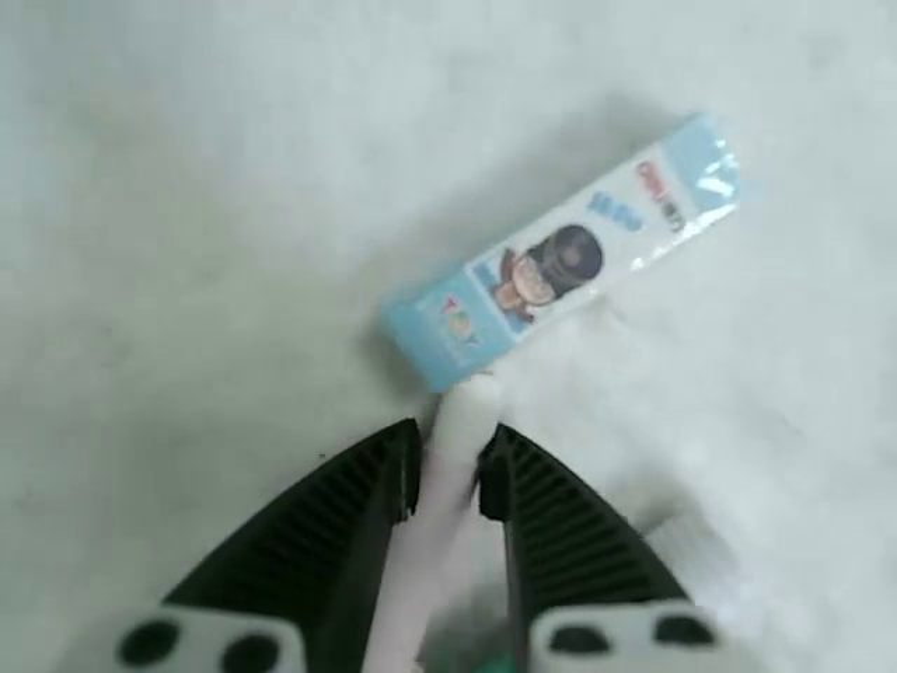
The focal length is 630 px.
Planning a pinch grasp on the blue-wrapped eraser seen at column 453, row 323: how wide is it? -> 2.0 centimetres
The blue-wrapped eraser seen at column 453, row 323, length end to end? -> 7.7 centimetres
